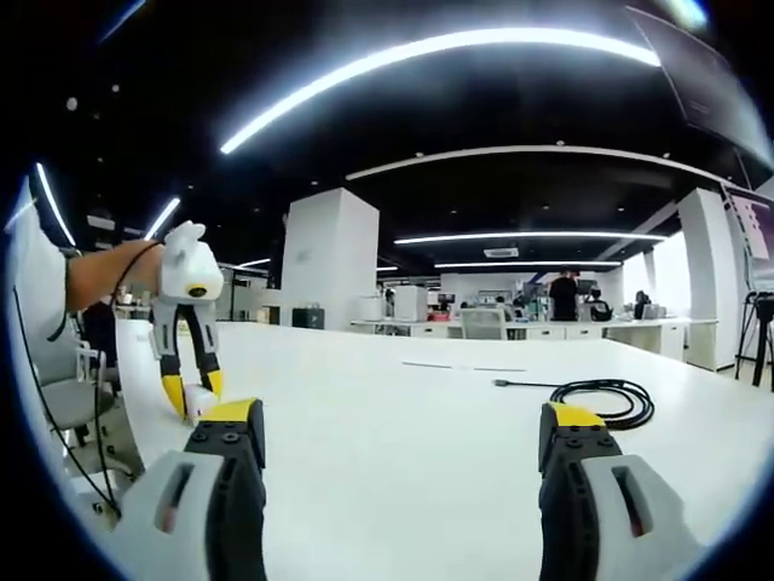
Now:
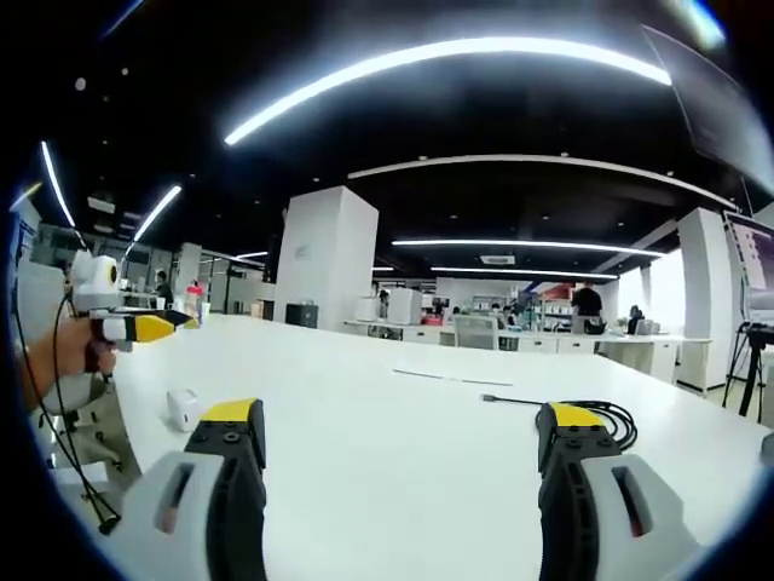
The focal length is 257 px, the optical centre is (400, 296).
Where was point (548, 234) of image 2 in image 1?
[549, 224]
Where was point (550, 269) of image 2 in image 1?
[554, 259]
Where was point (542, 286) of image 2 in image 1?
[546, 276]
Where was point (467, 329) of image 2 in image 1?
[474, 323]
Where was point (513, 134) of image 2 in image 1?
[507, 126]
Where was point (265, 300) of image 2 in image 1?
[271, 306]
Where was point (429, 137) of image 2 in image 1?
[425, 133]
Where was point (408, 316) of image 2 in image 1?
[414, 313]
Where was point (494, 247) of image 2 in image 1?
[496, 240]
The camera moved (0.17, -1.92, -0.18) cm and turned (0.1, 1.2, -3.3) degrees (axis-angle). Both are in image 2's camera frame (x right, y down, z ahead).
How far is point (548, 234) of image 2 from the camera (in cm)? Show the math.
Same point in image 1: (549, 224)
Lens distortion: too large to triangulate
Estimated depth ~ 414.1 cm
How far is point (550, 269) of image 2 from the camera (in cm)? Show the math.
Same point in image 1: (554, 259)
Lens distortion: too large to triangulate
Estimated depth ~ 500.1 cm
